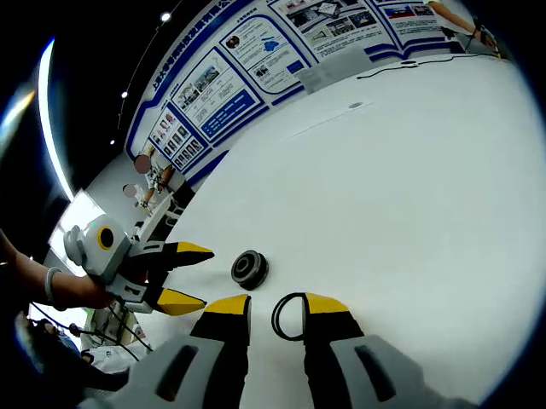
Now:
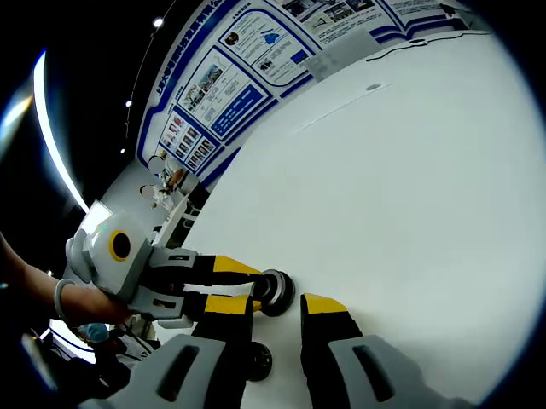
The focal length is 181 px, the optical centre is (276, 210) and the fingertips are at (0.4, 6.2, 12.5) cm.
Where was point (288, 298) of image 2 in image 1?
[261, 275]
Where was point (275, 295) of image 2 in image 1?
[250, 272]
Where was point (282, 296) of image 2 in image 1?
[256, 273]
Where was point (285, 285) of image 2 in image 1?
[260, 264]
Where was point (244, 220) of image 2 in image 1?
[228, 216]
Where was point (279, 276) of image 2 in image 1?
[256, 256]
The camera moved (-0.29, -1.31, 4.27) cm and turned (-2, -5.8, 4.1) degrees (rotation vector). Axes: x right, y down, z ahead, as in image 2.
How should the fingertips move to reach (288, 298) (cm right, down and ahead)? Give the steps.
Same point in image 1: (261, 275)
Lens distortion: too large to triangulate
Depth ~ 14.3 cm
Right of the camera ~ 1.1 cm
Down from the camera ~ 7.6 cm
From the fingertips = (right, down, depth) - fingertips = (1.1, 7.6, 14.3) - (0.4, 6.2, 12.5) = (0.7, 1.4, 1.8) cm
Is that point where the fingertips would close? no
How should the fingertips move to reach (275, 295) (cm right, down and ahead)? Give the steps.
Same point in image 1: (250, 272)
Lens distortion: too large to triangulate
Depth ~ 14.1 cm
Right of the camera ~ -0.1 cm
Down from the camera ~ 7.2 cm
From the fingertips = (right, down, depth) - fingertips = (-0.1, 7.2, 14.1) - (0.4, 6.2, 12.5) = (-0.5, 1.0, 1.6) cm
Is that point where the fingertips would close? no
